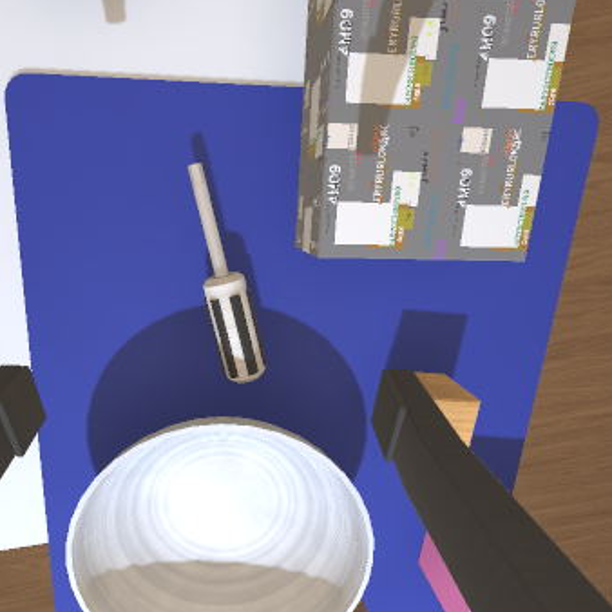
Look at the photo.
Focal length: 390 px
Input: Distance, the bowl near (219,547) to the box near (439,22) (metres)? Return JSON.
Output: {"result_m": 0.305}
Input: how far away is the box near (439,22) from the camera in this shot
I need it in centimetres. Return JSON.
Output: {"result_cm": 15.7}
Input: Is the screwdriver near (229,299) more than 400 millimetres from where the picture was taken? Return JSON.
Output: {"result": false}
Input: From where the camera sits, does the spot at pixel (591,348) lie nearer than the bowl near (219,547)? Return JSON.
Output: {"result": false}
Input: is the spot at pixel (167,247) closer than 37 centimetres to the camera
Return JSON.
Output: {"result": true}
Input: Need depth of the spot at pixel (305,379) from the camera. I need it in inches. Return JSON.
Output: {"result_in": 9.6}
